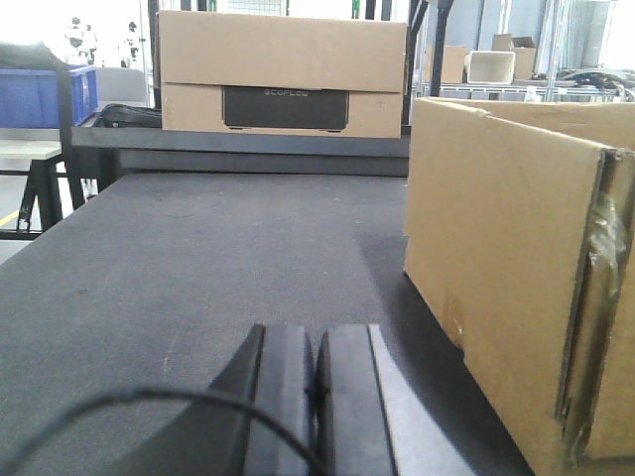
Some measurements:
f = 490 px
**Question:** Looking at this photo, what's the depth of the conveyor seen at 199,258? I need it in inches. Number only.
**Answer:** 22.4

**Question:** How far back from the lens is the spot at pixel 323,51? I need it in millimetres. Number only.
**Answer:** 905

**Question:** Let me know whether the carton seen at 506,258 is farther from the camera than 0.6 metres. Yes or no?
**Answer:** no

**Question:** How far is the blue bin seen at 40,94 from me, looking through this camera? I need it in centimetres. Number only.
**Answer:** 125.0

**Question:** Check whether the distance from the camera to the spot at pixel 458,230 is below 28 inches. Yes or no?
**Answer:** yes

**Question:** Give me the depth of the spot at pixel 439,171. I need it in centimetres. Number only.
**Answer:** 41.9

